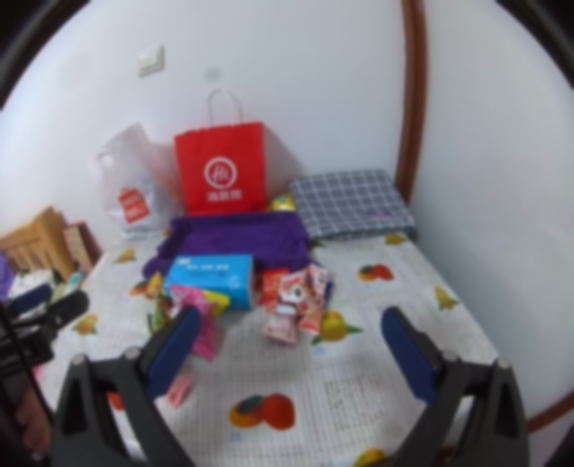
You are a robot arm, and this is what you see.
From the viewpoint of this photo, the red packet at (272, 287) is 38.5 centimeters away.
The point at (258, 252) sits 50.0 centimeters from the camera.
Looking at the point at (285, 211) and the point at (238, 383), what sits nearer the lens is the point at (238, 383).
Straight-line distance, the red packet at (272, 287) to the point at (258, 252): 13.5 centimeters.
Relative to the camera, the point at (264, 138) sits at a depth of 59.1 centimeters.
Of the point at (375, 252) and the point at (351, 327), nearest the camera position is the point at (351, 327).
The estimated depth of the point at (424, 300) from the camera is 36.1 centimeters.
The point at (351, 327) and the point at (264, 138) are 54.1 centimeters apart.
